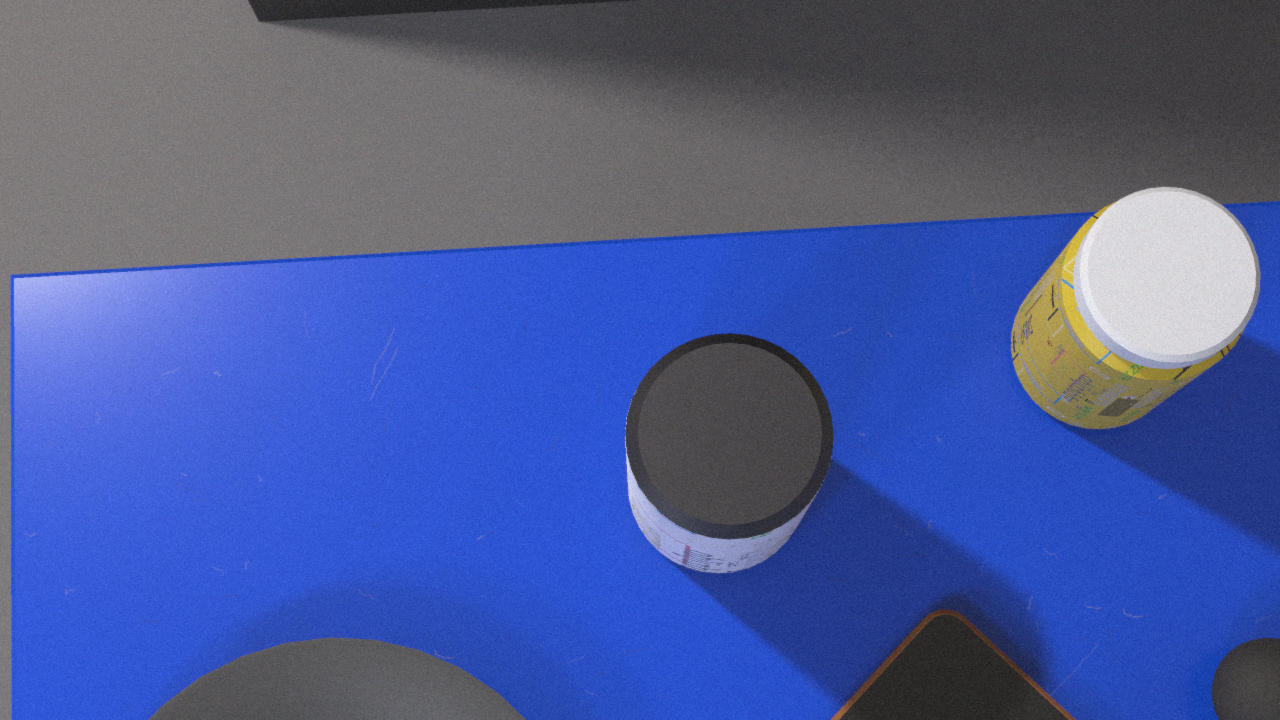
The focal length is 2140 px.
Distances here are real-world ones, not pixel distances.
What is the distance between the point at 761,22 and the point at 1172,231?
2.765 feet

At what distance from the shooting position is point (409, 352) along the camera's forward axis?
802 mm

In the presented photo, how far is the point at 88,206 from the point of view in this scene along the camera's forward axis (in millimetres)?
1473

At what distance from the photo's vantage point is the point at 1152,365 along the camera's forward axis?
2.244 feet

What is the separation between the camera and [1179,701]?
0.777m

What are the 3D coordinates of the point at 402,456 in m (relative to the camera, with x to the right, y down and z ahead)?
(-0.088, 0.036, 0.795)

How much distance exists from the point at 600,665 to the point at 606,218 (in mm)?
722

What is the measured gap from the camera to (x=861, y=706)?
2.522 feet

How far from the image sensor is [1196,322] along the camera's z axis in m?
0.677

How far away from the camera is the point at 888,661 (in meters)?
0.772

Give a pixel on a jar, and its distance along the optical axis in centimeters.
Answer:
(1135,307), 67.8 centimeters

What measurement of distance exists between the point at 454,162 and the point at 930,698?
2.593ft

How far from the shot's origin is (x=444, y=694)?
76.0cm

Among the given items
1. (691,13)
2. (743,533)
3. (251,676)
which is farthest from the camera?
(691,13)

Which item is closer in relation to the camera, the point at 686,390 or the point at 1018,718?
the point at 686,390

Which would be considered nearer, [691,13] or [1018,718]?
[1018,718]

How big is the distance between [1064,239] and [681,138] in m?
0.693

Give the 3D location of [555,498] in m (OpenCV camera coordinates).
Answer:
(-0.031, 0.051, 0.792)
